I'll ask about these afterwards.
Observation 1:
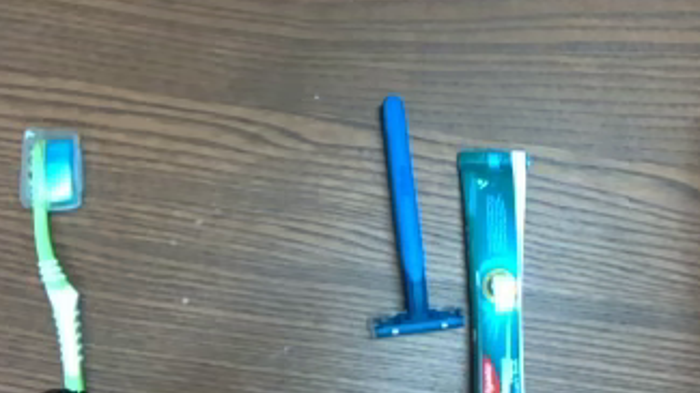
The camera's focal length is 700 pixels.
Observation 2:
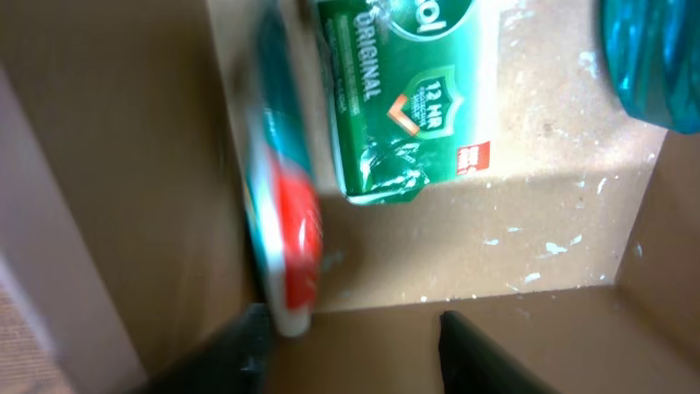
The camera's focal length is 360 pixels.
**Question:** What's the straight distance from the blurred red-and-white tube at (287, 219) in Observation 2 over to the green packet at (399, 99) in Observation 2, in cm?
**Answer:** Just about 5.8 cm.

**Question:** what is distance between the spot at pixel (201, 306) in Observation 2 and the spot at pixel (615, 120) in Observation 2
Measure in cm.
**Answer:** About 17.1 cm.

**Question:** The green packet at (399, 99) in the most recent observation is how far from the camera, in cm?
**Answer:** The depth is 10.8 cm.

